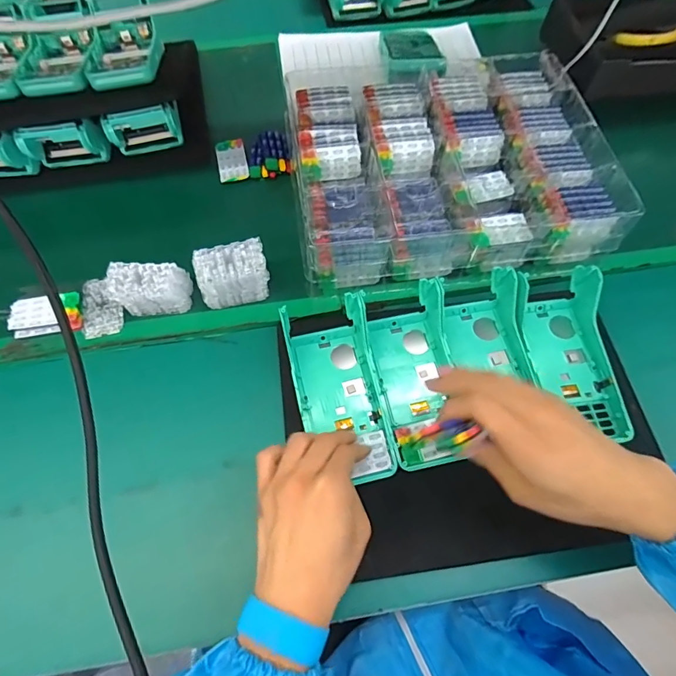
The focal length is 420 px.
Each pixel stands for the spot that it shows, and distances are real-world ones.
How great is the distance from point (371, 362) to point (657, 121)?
1.936ft

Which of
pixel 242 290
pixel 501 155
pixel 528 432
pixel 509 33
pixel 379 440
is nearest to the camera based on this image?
pixel 528 432

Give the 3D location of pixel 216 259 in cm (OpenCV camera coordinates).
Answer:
(-11.7, -7.6, 40.8)

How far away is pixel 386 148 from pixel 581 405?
33.4 cm

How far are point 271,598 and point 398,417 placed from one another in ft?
0.616

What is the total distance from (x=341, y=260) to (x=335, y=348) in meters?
0.094

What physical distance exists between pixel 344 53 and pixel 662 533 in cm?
69.7

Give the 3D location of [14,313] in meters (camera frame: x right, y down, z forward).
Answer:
(-0.328, -0.025, 0.429)

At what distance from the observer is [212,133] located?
2.089ft

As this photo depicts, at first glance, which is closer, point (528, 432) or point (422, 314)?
point (528, 432)

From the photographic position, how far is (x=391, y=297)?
46.6cm

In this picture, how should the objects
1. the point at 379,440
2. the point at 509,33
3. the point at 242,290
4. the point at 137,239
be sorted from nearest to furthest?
the point at 379,440
the point at 242,290
the point at 137,239
the point at 509,33

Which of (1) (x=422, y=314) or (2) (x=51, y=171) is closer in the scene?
(1) (x=422, y=314)

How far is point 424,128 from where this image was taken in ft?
1.574

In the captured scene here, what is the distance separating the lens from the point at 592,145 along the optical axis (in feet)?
1.530

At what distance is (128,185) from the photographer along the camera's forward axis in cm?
57.4

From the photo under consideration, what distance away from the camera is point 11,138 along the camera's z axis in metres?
0.466

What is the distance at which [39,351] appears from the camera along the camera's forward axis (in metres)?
0.428

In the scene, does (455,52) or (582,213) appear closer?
(582,213)

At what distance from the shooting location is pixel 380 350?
17.03 inches

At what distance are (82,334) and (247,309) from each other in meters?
0.168

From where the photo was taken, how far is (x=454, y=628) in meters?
0.387

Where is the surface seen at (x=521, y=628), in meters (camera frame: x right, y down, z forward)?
(0.185, 0.293, 0.425)
